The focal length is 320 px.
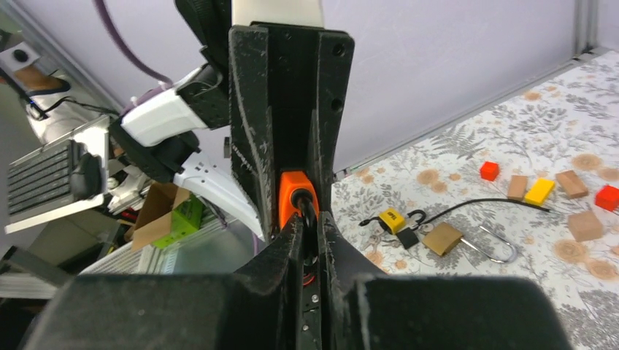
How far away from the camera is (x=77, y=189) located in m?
0.65

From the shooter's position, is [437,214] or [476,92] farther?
[476,92]

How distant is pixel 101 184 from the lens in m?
0.65

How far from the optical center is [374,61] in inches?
28.74

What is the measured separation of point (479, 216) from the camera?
1.842ft

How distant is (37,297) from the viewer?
195.2cm

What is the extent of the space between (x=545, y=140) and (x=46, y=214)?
3.544ft

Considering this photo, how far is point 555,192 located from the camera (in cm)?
52.7

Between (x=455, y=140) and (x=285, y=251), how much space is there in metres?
0.71

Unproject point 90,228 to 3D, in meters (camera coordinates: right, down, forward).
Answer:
(-1.925, 0.435, 2.715)

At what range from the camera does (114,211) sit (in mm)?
1370

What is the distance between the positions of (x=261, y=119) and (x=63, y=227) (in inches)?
117.62

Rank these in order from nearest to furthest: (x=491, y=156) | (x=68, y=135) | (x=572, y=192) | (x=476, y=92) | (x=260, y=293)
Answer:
(x=260, y=293), (x=572, y=192), (x=491, y=156), (x=68, y=135), (x=476, y=92)

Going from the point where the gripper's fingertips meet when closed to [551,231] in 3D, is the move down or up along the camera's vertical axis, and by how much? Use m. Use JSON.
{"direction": "down", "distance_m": 0.064}

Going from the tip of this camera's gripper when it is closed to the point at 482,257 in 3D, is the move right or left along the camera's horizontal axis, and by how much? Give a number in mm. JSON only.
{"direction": "right", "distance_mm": 277}

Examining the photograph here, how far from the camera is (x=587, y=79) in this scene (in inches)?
25.87

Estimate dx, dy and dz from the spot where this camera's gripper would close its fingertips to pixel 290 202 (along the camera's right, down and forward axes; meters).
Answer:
(-0.011, -0.006, 0.015)

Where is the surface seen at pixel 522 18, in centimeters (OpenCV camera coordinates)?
(47.6, -36.3, 70.8)

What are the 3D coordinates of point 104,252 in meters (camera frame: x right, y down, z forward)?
(-1.641, 0.584, 2.462)

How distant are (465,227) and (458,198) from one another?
7.1cm

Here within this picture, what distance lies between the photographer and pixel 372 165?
790 millimetres

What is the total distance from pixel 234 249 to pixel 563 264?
0.68m

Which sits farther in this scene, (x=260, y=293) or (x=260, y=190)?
(x=260, y=190)

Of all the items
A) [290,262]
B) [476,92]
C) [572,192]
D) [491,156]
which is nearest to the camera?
[290,262]

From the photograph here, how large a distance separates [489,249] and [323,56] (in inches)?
18.60

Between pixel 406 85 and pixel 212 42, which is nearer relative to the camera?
pixel 212 42

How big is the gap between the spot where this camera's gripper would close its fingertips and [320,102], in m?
0.08
